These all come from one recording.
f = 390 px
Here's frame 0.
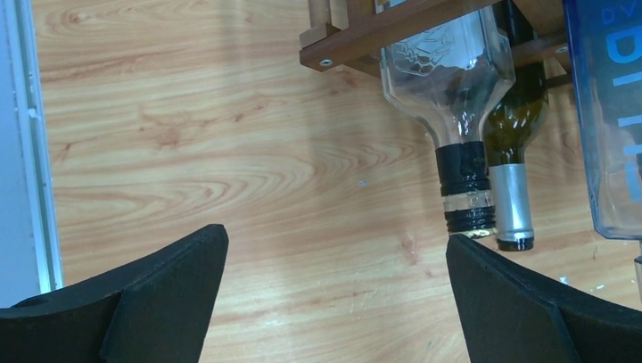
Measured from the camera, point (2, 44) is 0.379 metres away.
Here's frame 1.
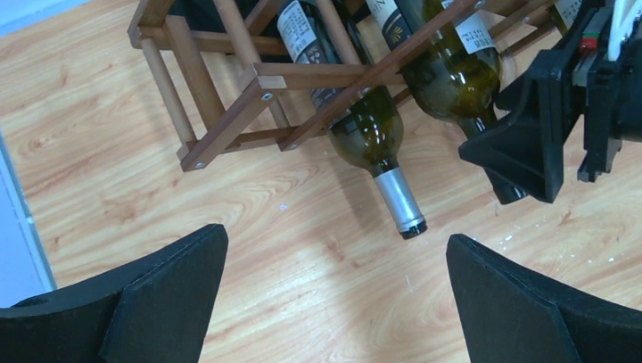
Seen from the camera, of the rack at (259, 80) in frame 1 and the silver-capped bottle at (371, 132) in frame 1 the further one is the silver-capped bottle.
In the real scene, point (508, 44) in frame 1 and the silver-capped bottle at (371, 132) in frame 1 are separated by 0.253 metres, point to point.
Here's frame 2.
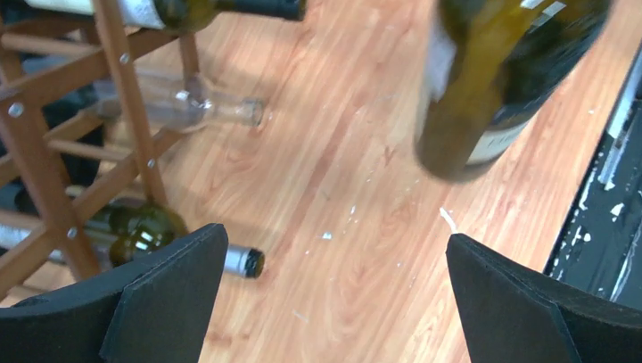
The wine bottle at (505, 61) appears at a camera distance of 0.167 metres.
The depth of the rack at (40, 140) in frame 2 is 0.265 metres.
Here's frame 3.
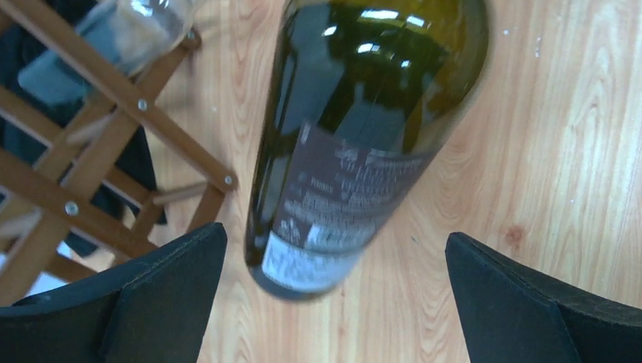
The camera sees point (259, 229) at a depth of 0.181 metres.
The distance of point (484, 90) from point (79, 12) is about 0.440 metres.
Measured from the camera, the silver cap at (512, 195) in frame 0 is 0.294 metres away.
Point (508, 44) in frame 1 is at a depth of 0.476 metres.
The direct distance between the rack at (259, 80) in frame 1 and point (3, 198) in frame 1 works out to 0.453 metres.
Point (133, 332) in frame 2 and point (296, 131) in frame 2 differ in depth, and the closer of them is point (133, 332) in frame 2.
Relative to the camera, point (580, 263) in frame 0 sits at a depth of 0.385 metres.
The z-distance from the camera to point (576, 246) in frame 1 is 0.444 metres.
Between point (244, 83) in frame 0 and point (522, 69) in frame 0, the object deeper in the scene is point (244, 83) in frame 0.
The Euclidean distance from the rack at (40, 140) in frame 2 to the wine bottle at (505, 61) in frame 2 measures 0.288 metres.
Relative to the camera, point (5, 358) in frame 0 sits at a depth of 0.053 metres.
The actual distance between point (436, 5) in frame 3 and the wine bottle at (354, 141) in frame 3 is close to 0.047 metres.
